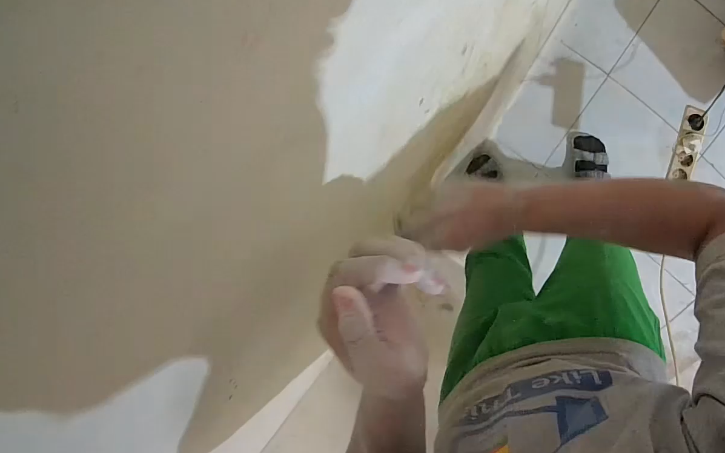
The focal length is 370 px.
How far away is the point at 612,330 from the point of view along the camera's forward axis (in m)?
0.401

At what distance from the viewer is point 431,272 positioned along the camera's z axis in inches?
8.92

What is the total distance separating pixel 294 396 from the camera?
2.809 feet

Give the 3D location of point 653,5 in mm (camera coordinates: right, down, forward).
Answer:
(751, -646, 655)

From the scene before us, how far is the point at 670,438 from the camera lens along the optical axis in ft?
0.441

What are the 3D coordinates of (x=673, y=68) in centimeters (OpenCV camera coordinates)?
(81.3, -46.4, 68.4)

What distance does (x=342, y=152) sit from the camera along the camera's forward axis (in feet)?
0.936

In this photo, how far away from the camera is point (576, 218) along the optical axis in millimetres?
323

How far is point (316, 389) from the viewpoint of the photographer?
88.1 cm

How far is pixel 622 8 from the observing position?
722 mm

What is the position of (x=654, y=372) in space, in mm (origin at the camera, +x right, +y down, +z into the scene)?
(362, 186, 336)

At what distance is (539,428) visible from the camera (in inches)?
9.86
